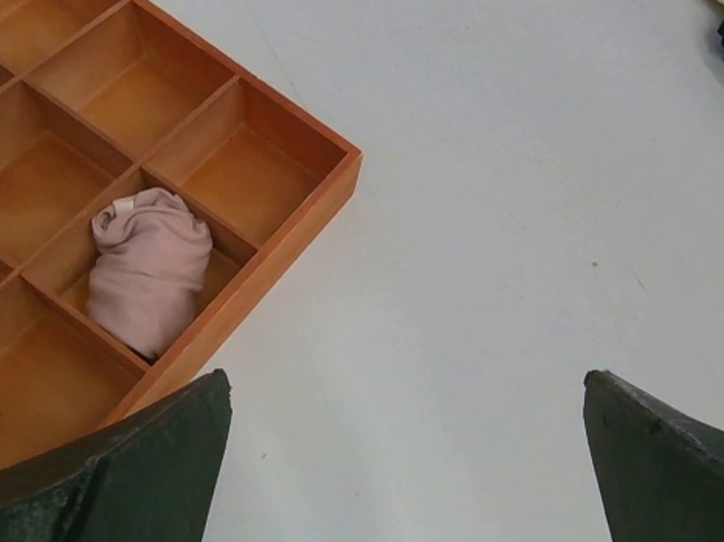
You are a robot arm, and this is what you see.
How far is the pale pink-beige cloth garment at pixel [146, 279] displaced sideways from the gripper fingers?
Left 136 millimetres.
Along the gripper's pointing direction, would the pale pink-beige cloth garment at pixel [146, 279] lie beyond a 300 millimetres advance?
Nope.
